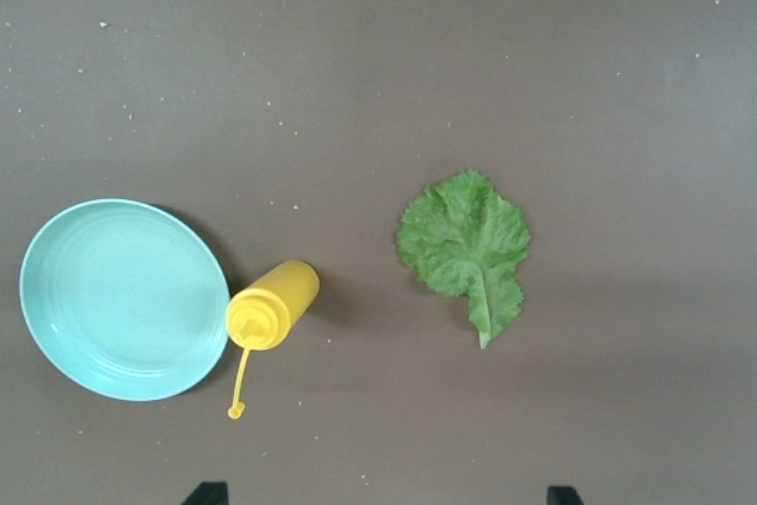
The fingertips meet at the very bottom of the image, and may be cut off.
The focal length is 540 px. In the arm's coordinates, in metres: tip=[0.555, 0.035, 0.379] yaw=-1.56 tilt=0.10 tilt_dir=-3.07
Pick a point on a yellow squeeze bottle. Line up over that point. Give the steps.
Yellow squeeze bottle: at (264, 312)
Where the gripper would land: (410, 278)
Offset right in the image ≈ -0.102 m
Offset up in the image ≈ 0.004 m
Image right, in the arm's axes = (cos(yaw), sin(yaw)) = (cos(-1.56), sin(-1.56)) = (0.011, -1.000)
Image up, in the arm's axes = (-sin(yaw), cos(yaw)) = (1.000, 0.011)
Move = offset right × image right + offset up × image up = -0.102 × (0.011, -1.000) + 0.004 × (1.000, 0.011) = (0.003, 0.102) m
New position = tip + move = (0.555, 0.035) + (0.003, 0.102) = (0.558, 0.137) m
Distance to move = √(0.003² + 0.102²) = 0.102 m
Lined up to begin with (within 0.02 m)? 0.102 ≥ 0.02, so no
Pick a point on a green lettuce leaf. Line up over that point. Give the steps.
Green lettuce leaf: at (463, 236)
Where the gripper would land: (410, 278)
Offset right in the image ≈ 0.050 m
Offset up in the image ≈ 0.041 m
Image right, in the arm's axes = (cos(yaw), sin(yaw)) = (cos(-1.56), sin(-1.56)) = (0.011, -1.000)
Image up, in the arm's axes = (-sin(yaw), cos(yaw)) = (1.000, 0.011)
Move = offset right × image right + offset up × image up = 0.050 × (0.011, -1.000) + 0.041 × (1.000, 0.011) = (0.042, -0.050) m
New position = tip + move = (0.555, 0.035) + (0.042, -0.050) = (0.597, -0.015) m
Distance to move = √(0.042² + (-0.050)²) = 0.065 m
Lined up to begin with (within 0.02 m)? 0.065 ≥ 0.02, so no
